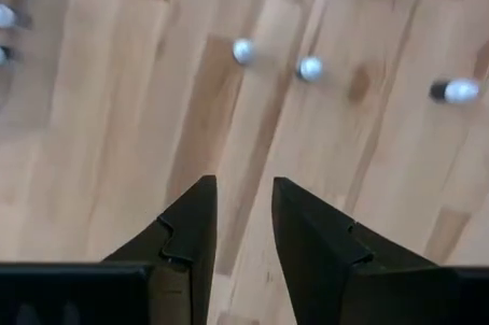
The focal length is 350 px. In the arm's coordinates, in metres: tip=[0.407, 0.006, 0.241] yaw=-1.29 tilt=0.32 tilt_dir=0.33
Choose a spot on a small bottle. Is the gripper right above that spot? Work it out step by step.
Small bottle: at (456, 92)
Going straight down, the gripper lands at: (233, 147)
Gap right in the image ≈ 0.192 m
Gap up in the image ≈ 0.049 m
Image right, in the arm's axes = (cos(yaw), sin(yaw)) = (cos(-1.29), sin(-1.29)) = (0.277, -0.961)
Image up, in the arm's axes = (-sin(yaw), cos(yaw)) = (0.961, 0.277)
Move = gap right * image right + gap up * image up = 0.192 * (0.277, -0.961) + 0.049 * (0.961, 0.277) = (0.100, -0.171) m
Target = tip + move = (0.407, 0.006) + (0.100, -0.171) = (0.507, -0.165) m
Distance to move = sqrt(0.100^2 + (-0.171)^2) = 0.198 m
Lined up (within 0.02 m)? 0.198 >= 0.02, so no
